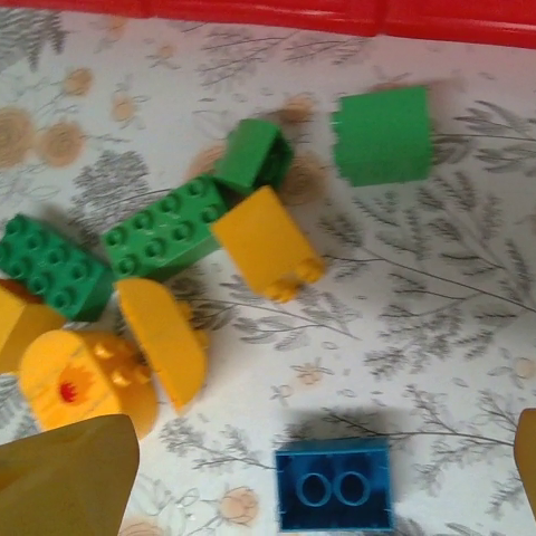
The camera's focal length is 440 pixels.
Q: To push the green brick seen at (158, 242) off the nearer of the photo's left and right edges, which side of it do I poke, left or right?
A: right
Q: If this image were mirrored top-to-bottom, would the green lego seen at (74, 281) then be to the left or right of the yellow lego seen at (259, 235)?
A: left
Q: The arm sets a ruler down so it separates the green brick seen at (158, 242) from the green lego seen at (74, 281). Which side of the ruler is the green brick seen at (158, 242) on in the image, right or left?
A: right
